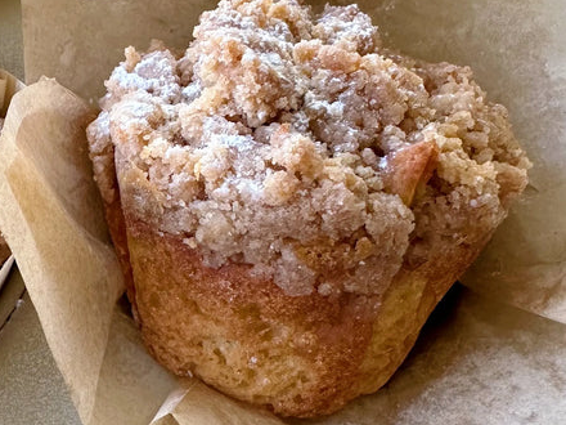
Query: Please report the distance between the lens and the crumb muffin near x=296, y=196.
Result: 0.238 m
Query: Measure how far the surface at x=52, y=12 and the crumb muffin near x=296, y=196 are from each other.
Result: 0.077 m
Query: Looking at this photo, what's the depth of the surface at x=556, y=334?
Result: 0.262 m
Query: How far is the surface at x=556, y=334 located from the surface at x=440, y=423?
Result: 0.028 m
